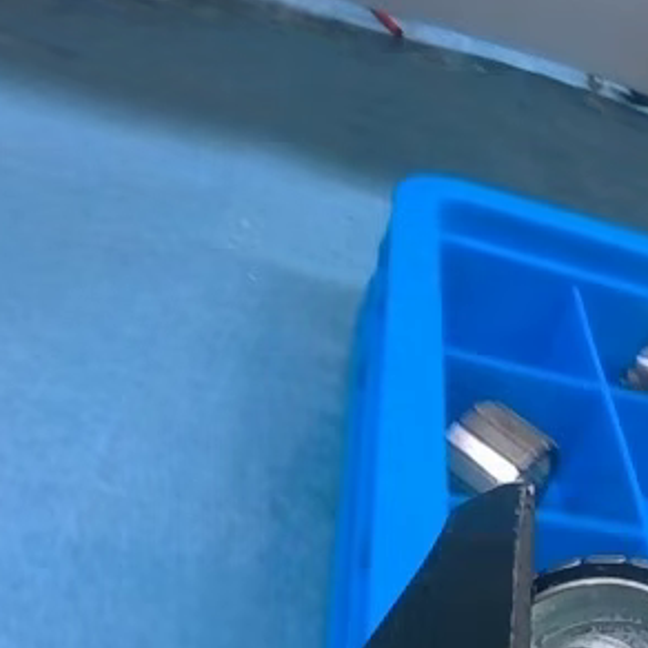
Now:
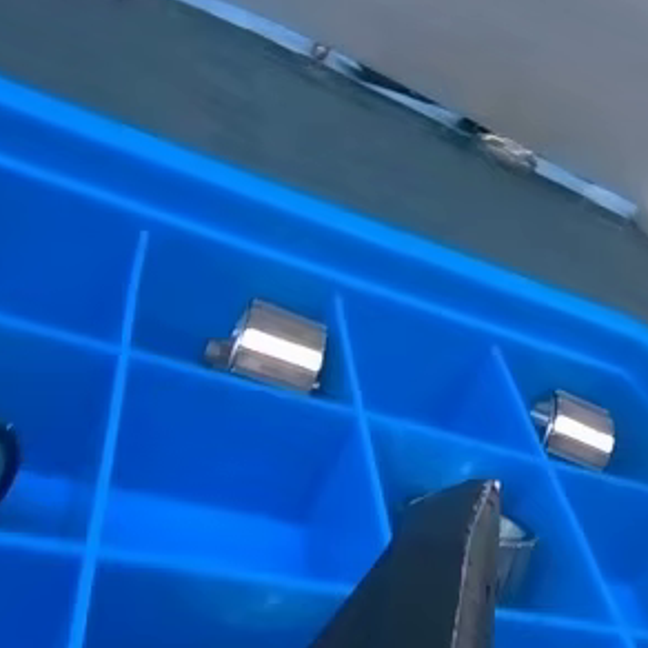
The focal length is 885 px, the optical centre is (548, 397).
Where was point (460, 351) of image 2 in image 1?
out of view
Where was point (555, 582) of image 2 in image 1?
out of view
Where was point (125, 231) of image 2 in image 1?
[566, 290]
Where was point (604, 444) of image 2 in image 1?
out of view
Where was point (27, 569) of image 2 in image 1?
[609, 546]
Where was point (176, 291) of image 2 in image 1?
[601, 333]
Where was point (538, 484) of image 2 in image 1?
out of view
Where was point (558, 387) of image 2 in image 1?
out of view
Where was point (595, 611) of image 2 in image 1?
out of view
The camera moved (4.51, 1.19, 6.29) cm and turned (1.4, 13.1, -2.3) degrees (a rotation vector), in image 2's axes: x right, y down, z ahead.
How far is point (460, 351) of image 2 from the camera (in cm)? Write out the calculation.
Match in image 1: out of view, so can't triangulate
Estimated depth ≈ 26.0 cm
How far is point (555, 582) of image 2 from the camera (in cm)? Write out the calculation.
Match in image 1: out of view, so can't triangulate
Estimated depth ≈ 20.5 cm
